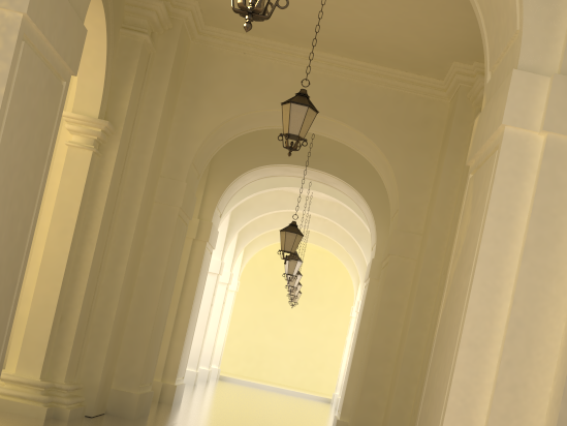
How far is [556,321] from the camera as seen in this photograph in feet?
21.0

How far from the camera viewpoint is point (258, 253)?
138 ft

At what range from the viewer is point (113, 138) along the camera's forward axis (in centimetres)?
1368

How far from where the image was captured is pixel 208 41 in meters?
15.6

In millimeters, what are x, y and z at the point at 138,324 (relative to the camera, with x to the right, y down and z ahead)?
(-2374, 1836, 15008)

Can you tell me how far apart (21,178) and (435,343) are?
367 cm

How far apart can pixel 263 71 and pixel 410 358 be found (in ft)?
17.8

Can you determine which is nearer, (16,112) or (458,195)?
(16,112)

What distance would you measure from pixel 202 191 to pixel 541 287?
45.6 feet

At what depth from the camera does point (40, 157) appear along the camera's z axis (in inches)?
310

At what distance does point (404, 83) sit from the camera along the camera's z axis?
15.5 meters

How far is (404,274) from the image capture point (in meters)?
15.1

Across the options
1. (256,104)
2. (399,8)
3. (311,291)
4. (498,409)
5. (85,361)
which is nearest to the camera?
(498,409)

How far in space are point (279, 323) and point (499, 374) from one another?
3540 cm

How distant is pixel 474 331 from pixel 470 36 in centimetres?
767

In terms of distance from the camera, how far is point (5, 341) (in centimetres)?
785

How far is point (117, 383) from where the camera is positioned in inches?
585

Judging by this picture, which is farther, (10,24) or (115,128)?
(115,128)

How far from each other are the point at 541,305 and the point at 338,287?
3539 cm

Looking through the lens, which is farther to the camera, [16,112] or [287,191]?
[287,191]

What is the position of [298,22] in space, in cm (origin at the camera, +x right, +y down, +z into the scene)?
(26, -290, 1439)

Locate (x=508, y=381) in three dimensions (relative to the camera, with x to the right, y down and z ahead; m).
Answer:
(1.62, 1.20, 6.33)

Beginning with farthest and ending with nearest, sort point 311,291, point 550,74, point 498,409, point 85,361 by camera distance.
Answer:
1. point 311,291
2. point 85,361
3. point 550,74
4. point 498,409
